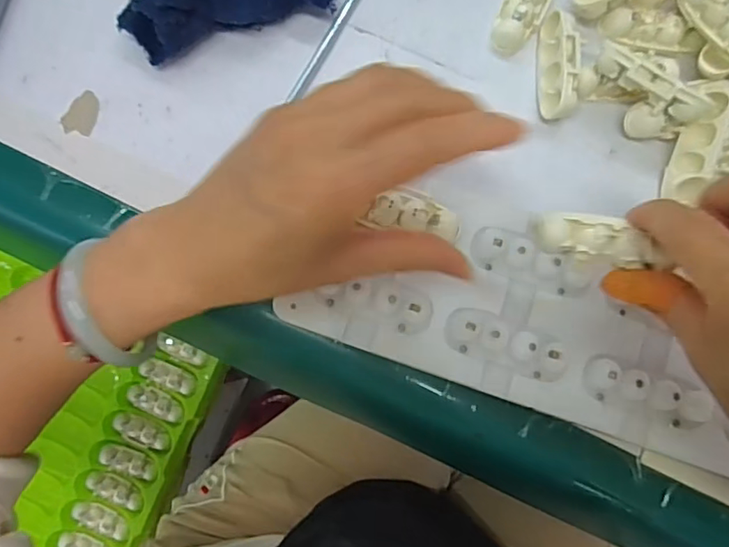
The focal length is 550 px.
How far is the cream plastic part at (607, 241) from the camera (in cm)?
24.6
